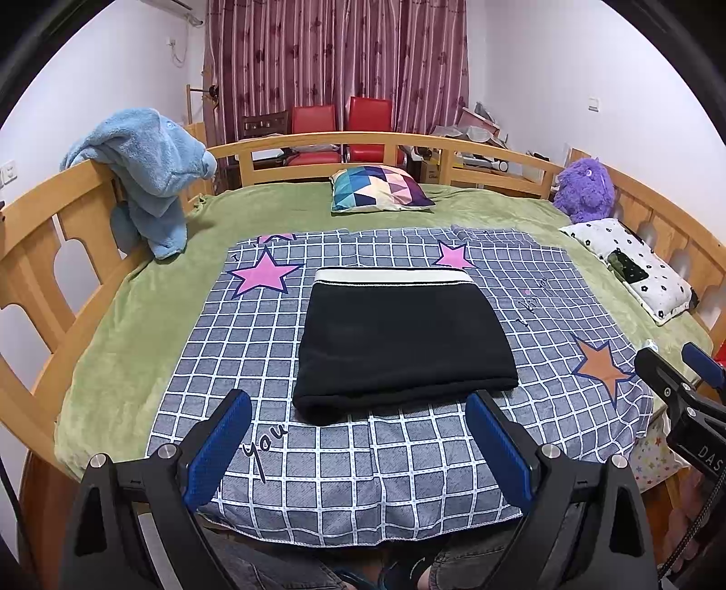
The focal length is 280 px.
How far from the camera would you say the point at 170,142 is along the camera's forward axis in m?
0.554

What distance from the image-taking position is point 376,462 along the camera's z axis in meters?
0.314

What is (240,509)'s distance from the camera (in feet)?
0.861

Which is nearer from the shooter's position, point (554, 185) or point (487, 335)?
point (487, 335)

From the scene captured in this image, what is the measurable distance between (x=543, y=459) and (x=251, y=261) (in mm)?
707

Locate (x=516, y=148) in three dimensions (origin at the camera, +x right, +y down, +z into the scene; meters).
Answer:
(1.291, -1.373, 1.720)

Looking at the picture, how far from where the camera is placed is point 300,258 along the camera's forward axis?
678 mm

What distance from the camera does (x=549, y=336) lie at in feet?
1.587

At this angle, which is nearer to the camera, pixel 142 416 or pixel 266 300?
pixel 142 416

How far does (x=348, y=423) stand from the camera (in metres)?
0.357

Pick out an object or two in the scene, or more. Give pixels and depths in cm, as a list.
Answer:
- blue plush blanket (150, 173): 51.0 cm
- black pants (402, 343): 40.9 cm
- geometric cushion (379, 189): 92.3 cm
- checked star-print cloth (363, 477): 30.1 cm
- bed (318, 207): 96.0 cm

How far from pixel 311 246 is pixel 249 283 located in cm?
18.9

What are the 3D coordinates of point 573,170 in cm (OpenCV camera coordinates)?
(114.4, -77.5, 100.7)

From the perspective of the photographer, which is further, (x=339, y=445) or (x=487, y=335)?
(x=487, y=335)

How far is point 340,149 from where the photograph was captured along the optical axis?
1.831 metres

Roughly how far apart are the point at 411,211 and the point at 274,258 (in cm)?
54.0

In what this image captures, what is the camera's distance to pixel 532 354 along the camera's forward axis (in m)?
0.451

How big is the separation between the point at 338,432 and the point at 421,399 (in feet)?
0.393
